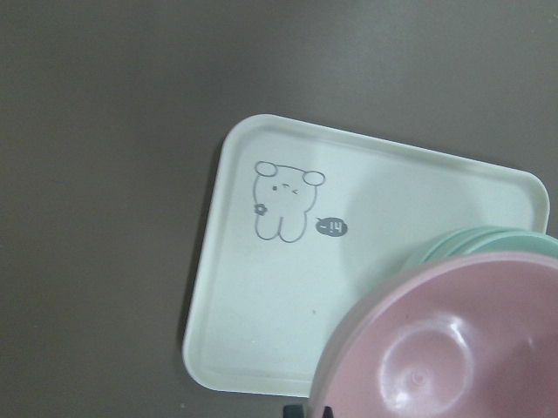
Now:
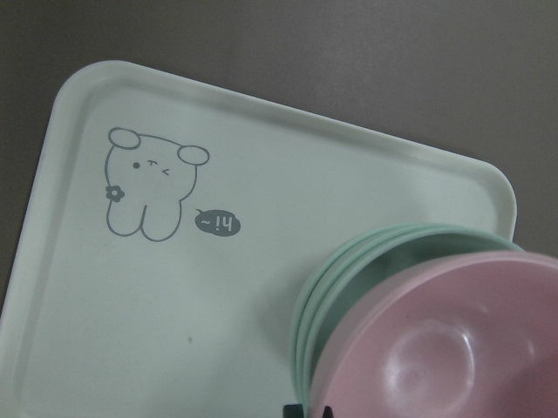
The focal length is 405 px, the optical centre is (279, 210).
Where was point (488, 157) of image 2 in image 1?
[528, 167]
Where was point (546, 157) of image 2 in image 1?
out of view
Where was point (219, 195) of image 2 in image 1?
[332, 207]
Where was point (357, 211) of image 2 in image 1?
[430, 214]
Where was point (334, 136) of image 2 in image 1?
[413, 158]
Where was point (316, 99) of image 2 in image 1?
[399, 131]
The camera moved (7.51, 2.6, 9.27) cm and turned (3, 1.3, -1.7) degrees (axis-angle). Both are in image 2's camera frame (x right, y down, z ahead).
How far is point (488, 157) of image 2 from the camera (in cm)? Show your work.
Match in image 1: (528, 167)
Lens distortion: small
Corrected for the turn = (528, 167) rotated by (-3, -1.3, 1.7) degrees = (515, 196)
Shift in y = 196 - 157 = 39 px
Pixels from centre = 196 - 210 = -14 px
Depth = (focal length * move down - pixels from centre * move ahead) / shift = (405 * 2.6 - (-14) * 9.27) / 39 = (1053 - (-129.78)) / 39 = 1182.78 / 39 = 30.3 cm
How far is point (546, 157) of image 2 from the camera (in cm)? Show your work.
Match in image 1: out of view, so can't triangulate
Estimated depth ~ 30.8 cm
